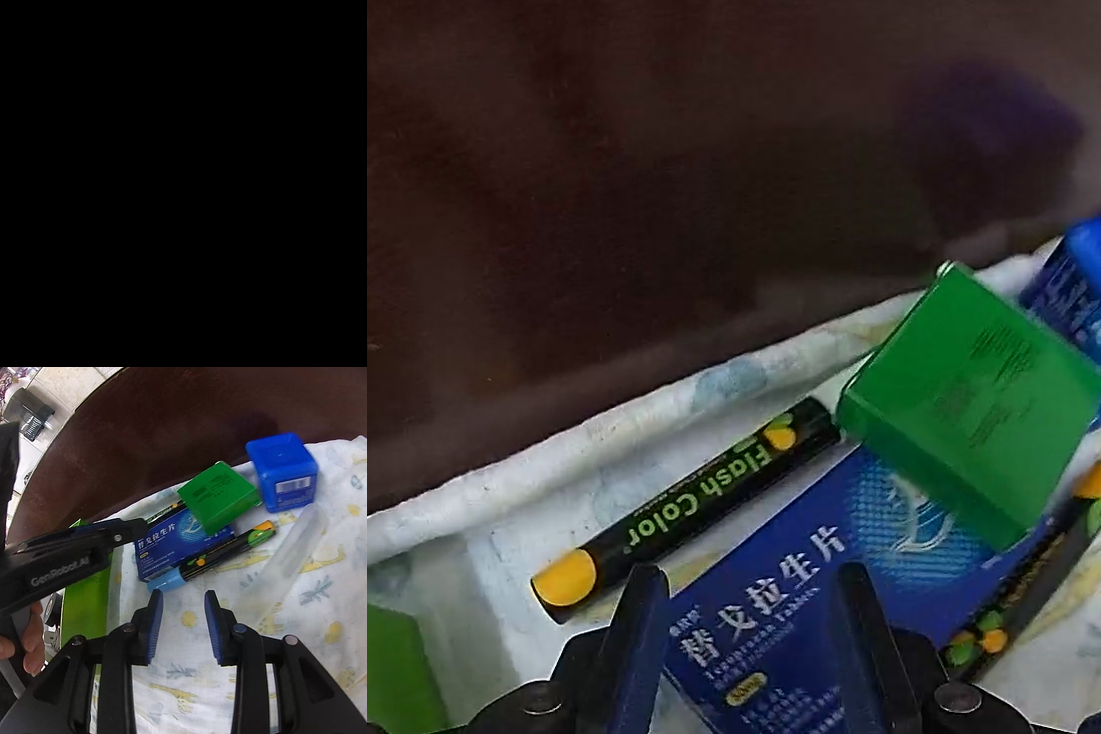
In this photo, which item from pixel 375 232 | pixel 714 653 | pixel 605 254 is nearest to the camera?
pixel 375 232

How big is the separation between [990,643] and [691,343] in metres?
0.11

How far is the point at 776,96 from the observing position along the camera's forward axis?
0.10 meters

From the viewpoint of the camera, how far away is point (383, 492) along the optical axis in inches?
5.60

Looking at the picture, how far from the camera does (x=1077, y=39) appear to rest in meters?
0.11

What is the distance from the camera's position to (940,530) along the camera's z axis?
0.15m

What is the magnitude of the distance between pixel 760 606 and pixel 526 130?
0.381 ft

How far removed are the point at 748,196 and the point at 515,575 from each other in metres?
0.12

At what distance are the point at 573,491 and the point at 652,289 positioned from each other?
2.69 inches

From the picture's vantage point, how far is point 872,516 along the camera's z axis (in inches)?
6.08

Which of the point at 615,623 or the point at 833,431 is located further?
the point at 833,431

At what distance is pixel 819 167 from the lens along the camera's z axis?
12.0cm

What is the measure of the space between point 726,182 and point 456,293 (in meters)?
0.05

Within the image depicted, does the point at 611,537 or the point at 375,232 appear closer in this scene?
the point at 375,232

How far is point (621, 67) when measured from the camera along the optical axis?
0.268 ft

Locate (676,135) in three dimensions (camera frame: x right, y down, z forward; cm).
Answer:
(-1.0, -3.9, 9.8)

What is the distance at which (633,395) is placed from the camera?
163 mm

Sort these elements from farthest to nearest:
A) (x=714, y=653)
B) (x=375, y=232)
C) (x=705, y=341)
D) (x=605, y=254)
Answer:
(x=705, y=341), (x=714, y=653), (x=605, y=254), (x=375, y=232)

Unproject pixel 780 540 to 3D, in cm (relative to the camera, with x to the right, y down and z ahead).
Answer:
(1.2, 4.3, 15.1)

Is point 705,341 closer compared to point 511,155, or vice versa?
point 511,155

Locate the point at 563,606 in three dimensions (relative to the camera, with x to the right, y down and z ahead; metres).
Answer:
(-0.044, 0.060, 0.146)

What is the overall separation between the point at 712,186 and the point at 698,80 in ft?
0.08

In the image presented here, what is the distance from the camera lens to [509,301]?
4.42 inches
